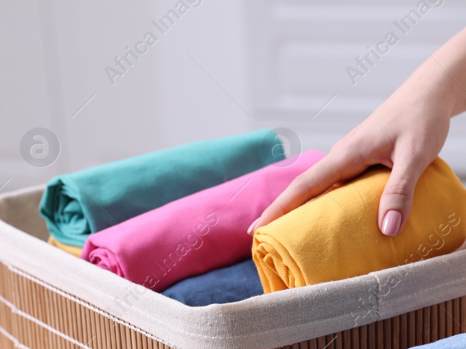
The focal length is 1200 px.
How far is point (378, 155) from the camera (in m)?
0.914
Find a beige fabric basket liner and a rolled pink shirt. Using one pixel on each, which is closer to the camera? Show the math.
Beige fabric basket liner: at (239, 317), depth ~ 77.6 cm
Rolled pink shirt: at (193, 228), depth ~ 90.2 cm
Compare the depths: 77.6 < 90.2
Answer: beige fabric basket liner
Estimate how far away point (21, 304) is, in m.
0.949
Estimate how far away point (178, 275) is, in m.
0.898
